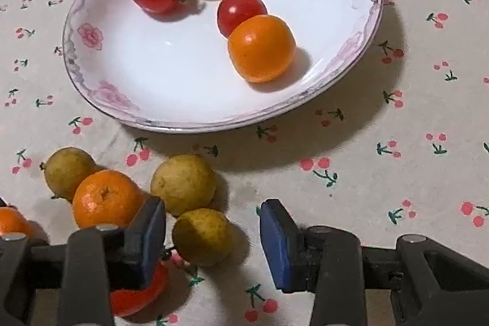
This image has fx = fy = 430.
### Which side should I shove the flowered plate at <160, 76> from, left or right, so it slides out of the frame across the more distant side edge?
left

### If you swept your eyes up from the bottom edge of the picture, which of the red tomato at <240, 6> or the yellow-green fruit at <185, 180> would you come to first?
the yellow-green fruit

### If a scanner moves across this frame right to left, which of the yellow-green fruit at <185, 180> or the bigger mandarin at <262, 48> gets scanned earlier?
the bigger mandarin

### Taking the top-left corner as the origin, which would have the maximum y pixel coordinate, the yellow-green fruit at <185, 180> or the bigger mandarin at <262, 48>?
the yellow-green fruit

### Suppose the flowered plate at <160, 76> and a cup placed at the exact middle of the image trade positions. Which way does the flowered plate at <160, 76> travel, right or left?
right

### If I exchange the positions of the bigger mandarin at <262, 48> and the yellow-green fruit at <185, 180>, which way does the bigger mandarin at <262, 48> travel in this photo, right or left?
left

